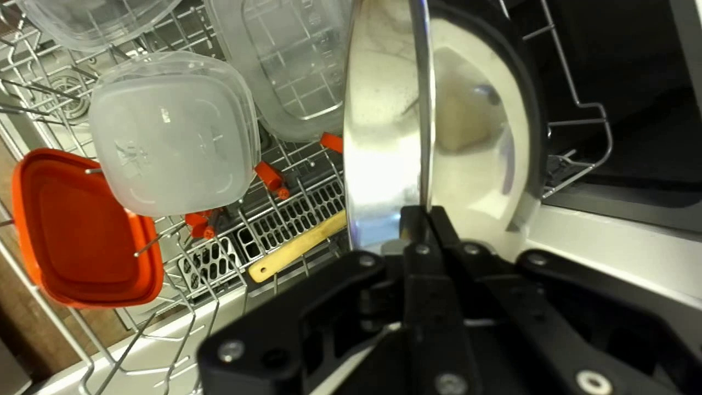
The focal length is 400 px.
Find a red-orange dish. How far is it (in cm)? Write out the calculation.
Position in the image: (84, 235)
Edge pixels: (70, 153), (102, 306)
Size in the image = √((102 - 70)² + (306 - 153)²) = 156 px
Actual size ≈ 15.9 cm
Distance = focal length × actual size / size in the image = 400 × 15.9 / 156 = 40.8 cm
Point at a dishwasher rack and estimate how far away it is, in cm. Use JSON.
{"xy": [50, 73], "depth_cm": 44.8}
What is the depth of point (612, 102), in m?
0.390
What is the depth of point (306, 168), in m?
0.513
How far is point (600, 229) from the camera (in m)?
0.410
